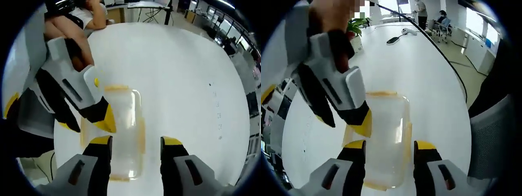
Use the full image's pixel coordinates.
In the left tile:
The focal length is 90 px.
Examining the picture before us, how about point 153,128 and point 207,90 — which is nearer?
point 153,128

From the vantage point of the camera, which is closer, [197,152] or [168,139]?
[168,139]

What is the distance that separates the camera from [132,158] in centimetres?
17.8

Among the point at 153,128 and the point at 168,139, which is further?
the point at 153,128

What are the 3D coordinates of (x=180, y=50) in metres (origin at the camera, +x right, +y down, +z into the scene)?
(0.215, -0.220, 0.302)

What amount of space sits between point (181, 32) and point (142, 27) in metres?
0.270

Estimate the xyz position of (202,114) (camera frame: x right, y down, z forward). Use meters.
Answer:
(0.219, 0.047, 0.206)

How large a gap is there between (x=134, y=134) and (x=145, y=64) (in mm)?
221

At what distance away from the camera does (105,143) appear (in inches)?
3.41

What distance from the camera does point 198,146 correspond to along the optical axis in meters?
0.173

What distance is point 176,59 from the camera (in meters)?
0.280

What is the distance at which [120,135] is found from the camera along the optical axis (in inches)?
7.87

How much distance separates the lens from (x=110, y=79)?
255 millimetres

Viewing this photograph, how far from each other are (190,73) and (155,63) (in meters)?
0.142

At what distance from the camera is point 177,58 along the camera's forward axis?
28.3 centimetres

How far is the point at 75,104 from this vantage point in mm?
65

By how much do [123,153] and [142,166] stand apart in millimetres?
63
